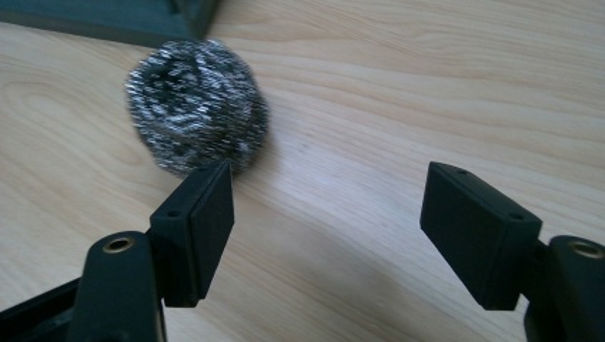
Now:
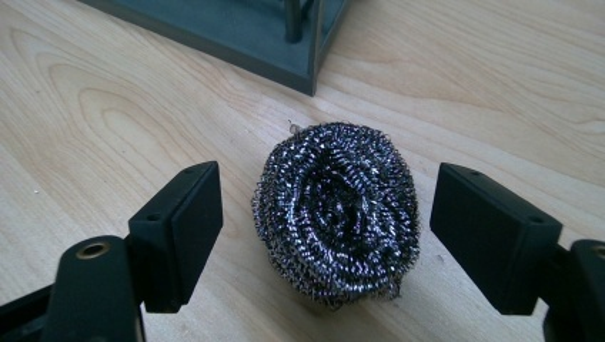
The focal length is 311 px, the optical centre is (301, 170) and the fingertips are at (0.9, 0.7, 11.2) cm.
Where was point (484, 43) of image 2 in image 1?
out of view
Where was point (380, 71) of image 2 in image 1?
[255, 29]
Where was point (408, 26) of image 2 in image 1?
out of view
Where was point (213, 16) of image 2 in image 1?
[110, 7]
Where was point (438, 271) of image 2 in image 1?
[305, 157]
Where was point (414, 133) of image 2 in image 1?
[283, 65]
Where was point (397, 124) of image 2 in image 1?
[269, 62]
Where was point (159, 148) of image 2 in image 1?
[73, 115]
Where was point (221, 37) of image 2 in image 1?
[119, 22]
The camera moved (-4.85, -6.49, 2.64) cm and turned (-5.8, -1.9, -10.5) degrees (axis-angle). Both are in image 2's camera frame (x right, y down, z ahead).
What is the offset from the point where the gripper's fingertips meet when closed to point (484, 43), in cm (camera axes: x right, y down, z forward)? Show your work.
In image 1: out of view, so can't triangulate
Depth by eye ≈ 18.1 cm
Right of the camera = (x − centre x) × depth / focal length = (484 − 301) × 18.1 / 311 = 10.7 cm
Down from the camera = (y − centre y) × depth / focal length = (43 − 170) × 18.1 / 311 = -7.4 cm
Offset = (right, down, depth) − fingertips = (10.7, -7.4, 18.1) − (0.9, 0.7, 11.2) = (9.8, -8.1, 6.9) cm
Between the fingers? no
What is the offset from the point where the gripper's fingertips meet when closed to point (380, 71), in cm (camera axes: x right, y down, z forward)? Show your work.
In image 1: (255, 29)
Lens distortion: small
With the camera's turn undone = (255, 29) rotated by (5.8, 1.9, 10.5) degrees = (294, -16)
Shift in y = -16 − 71 = -87 px
Pixels from centre = -16 − 170 = -186 px
Depth = (focal length × move down − pixels from centre × move ahead) / shift = (311 × (-6.49) − (-186) × 2.64) / (-87) = (-2018.39 − (-491.04)) / (-87) = -1527.35 / (-87) = 17.6 cm
Right of the camera = (x − centre x) × depth / focal length = (380 − 301) × 17.6 / 311 = 4.5 cm
Down from the camera = (y − centre y) × depth / focal length = (71 − 170) × 17.6 / 311 = -5.6 cm
Offset = (right, down, depth) − fingertips = (4.5, -5.6, 17.6) − (0.9, 0.7, 11.2) = (3.6, -6.3, 6.4) cm
Between the fingers? no
